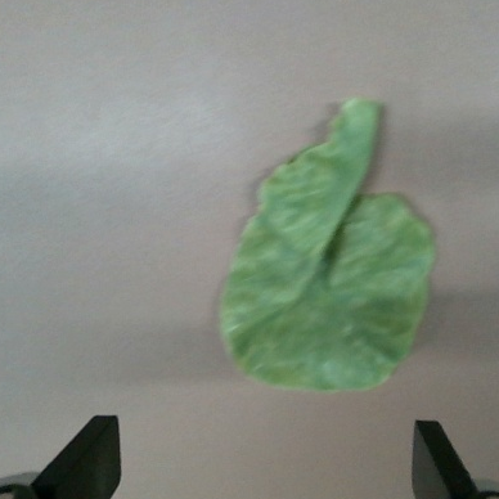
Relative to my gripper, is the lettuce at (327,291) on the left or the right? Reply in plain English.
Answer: In the photo, the lettuce at (327,291) is found to the right of the gripper.
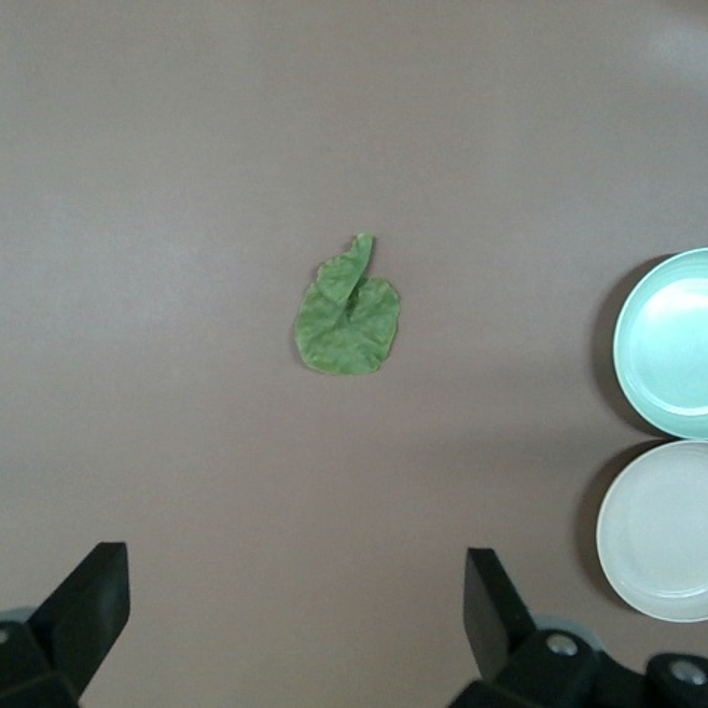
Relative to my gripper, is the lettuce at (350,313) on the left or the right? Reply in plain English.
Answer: In the photo, the lettuce at (350,313) is found to the right of the gripper.
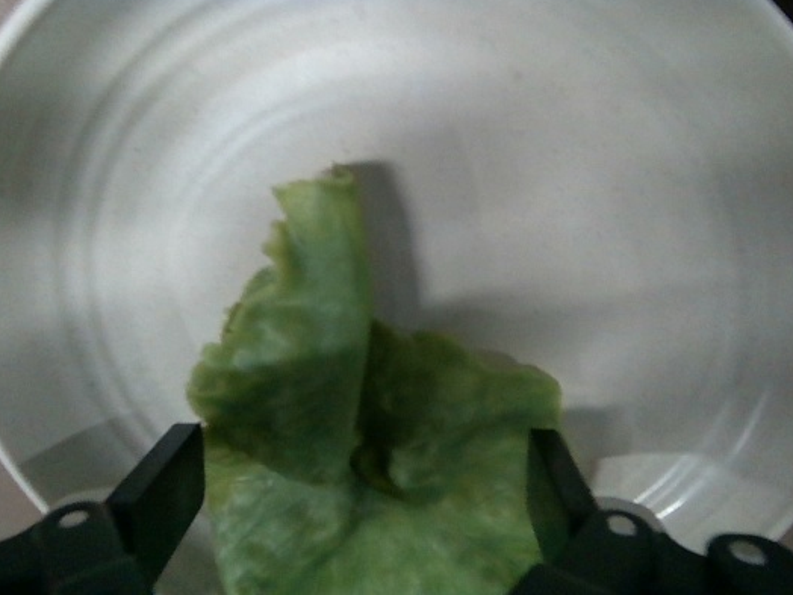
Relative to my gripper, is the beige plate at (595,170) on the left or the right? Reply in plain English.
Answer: In the photo, the beige plate at (595,170) is found to the right of the gripper.
